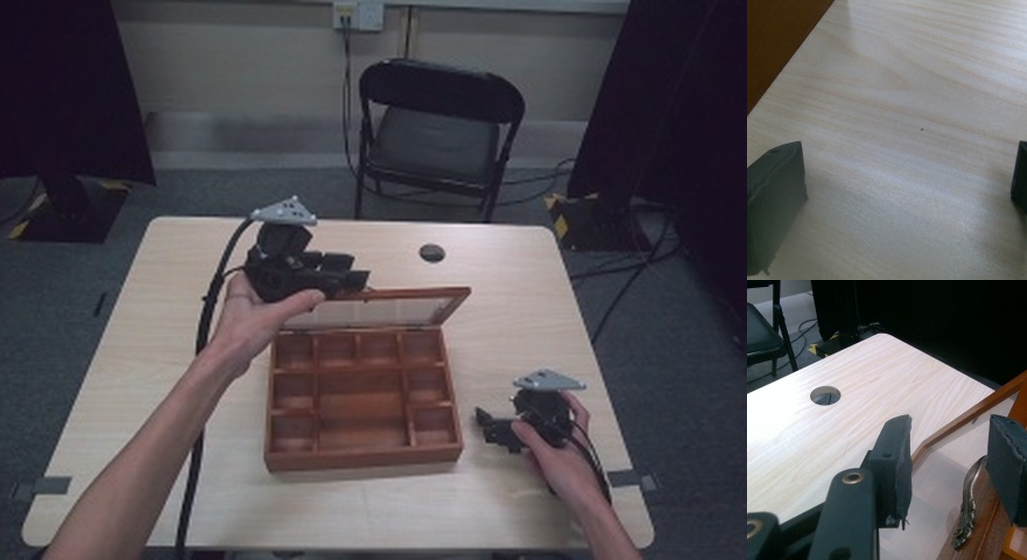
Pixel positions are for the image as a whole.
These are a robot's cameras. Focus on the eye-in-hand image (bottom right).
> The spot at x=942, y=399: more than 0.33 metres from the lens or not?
Yes
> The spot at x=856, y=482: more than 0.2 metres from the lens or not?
No
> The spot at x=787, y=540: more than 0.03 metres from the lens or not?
Yes
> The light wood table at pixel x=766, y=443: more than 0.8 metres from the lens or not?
No
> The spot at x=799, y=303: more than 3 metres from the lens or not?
No
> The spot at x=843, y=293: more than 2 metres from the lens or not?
No
